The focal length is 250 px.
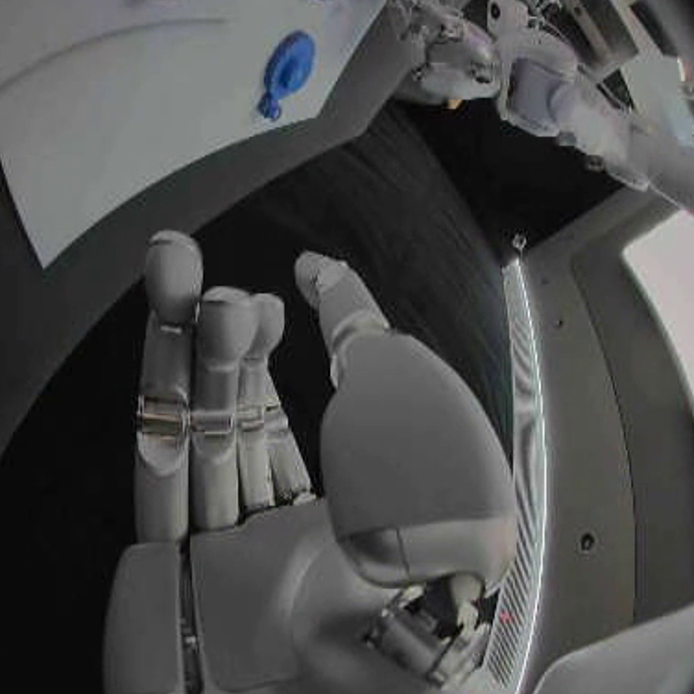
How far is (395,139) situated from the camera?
1798 mm

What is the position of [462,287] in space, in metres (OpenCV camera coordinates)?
(0.780, -0.323, 1.582)

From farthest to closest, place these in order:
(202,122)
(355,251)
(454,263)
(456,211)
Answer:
(456,211) → (454,263) → (355,251) → (202,122)

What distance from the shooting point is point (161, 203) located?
0.583 ft

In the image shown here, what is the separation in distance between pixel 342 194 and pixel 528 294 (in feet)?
6.973

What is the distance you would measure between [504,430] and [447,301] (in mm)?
795

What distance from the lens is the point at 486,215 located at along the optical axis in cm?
258.3

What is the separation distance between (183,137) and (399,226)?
1.286 m

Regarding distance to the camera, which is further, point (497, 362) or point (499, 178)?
point (499, 178)

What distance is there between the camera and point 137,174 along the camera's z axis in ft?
0.396

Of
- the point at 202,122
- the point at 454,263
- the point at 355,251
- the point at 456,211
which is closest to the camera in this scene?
the point at 202,122

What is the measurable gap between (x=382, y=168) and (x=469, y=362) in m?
1.063

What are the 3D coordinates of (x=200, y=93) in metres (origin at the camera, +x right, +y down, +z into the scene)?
(-0.099, -0.149, 0.123)

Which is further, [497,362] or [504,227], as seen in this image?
[504,227]

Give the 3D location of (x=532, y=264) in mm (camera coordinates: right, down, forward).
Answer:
(2099, -739, 2355)

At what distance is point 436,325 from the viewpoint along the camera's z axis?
3.978ft

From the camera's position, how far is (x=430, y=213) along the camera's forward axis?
1.653 meters

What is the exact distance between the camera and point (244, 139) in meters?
0.230

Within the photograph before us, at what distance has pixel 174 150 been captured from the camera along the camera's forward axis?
140mm

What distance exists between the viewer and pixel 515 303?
2.166m

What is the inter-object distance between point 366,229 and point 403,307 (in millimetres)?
324

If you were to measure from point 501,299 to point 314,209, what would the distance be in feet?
6.610

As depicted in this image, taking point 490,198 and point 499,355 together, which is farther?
point 490,198
